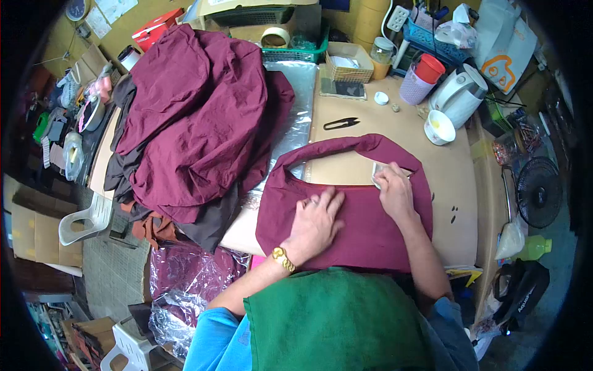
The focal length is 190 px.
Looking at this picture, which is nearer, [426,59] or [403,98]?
[426,59]

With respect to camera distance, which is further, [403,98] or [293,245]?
[403,98]

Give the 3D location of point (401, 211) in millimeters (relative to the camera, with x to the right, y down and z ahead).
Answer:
(202, 43, 315)

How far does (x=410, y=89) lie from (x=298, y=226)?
49.7 cm

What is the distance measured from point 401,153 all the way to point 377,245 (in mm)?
221

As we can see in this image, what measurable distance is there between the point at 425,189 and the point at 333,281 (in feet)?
0.975

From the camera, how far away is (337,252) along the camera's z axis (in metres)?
0.371

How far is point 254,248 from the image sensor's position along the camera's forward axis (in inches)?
15.18

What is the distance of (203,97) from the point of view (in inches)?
12.54

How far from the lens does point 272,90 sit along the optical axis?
0.365 m

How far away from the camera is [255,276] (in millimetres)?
309

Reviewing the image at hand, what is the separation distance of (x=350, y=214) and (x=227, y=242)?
27.9 centimetres

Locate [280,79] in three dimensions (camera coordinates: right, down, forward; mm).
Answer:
(-31, -243, 374)

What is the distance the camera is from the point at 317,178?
42.9 centimetres

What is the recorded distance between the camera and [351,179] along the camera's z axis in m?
0.419

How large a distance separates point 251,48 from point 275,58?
244 mm

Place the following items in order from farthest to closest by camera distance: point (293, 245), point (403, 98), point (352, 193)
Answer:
1. point (403, 98)
2. point (352, 193)
3. point (293, 245)

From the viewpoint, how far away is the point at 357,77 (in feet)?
1.553

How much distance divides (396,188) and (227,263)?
477 millimetres

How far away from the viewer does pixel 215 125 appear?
12.05 inches

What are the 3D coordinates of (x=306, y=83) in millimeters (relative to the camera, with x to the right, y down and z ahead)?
(35, -295, 474)

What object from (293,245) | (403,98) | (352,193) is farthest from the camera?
(403,98)

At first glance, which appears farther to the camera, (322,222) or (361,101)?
(361,101)
